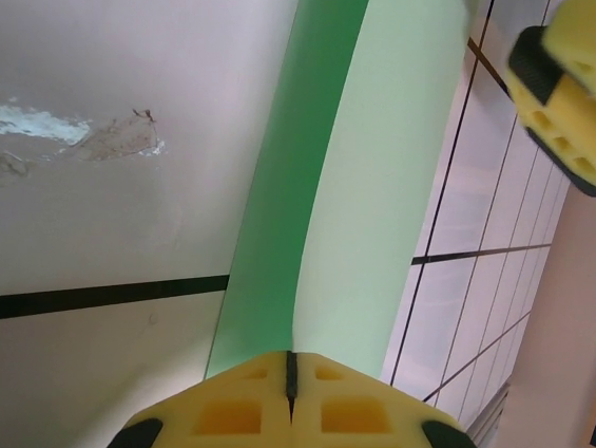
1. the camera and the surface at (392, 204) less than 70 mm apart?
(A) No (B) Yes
(A)
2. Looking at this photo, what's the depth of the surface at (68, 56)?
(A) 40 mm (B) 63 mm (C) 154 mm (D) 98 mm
(B)
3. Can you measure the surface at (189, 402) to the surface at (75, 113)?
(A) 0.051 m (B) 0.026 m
(A)
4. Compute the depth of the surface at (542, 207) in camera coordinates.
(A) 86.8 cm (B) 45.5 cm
(B)
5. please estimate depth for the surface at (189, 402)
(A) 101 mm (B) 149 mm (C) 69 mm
(C)
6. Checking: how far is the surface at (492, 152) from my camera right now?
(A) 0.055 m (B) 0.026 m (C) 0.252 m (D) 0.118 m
(C)
